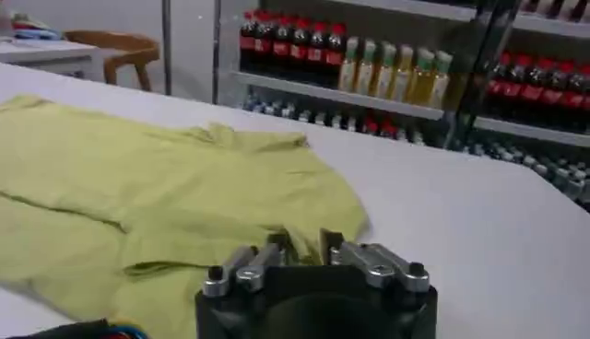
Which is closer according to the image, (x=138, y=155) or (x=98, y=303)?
(x=98, y=303)

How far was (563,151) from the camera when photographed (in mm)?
1354

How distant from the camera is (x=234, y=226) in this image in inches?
10.26

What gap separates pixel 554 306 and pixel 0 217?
44.3cm

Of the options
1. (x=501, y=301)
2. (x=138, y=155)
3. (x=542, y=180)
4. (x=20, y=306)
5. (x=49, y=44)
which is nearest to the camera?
(x=20, y=306)

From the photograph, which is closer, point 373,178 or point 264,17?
point 373,178

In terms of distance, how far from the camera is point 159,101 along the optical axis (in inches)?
22.06

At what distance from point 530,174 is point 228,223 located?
1.633ft

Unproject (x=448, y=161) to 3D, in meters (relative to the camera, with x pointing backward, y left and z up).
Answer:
(-0.494, -0.244, 0.022)

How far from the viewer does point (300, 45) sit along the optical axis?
1.21m

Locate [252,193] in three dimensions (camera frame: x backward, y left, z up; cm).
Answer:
(-32.4, 4.9, -2.0)

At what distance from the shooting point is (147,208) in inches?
10.58

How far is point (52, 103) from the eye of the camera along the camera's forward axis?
46.8 centimetres

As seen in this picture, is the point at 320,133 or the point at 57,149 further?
the point at 320,133

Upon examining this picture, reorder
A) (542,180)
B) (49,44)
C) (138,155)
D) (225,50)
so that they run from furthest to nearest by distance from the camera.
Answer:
(225,50), (49,44), (542,180), (138,155)

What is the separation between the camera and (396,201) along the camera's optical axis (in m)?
0.35

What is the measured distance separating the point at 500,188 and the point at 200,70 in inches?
73.12

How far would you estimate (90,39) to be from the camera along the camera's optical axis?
5.357 ft

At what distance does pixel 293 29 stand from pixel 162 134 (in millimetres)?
964

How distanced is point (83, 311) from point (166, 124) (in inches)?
13.34

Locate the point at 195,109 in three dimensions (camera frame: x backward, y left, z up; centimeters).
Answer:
(-55.1, 18.6, 12.0)

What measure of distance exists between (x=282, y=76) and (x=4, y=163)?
105.8 centimetres

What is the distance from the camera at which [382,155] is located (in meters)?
0.48
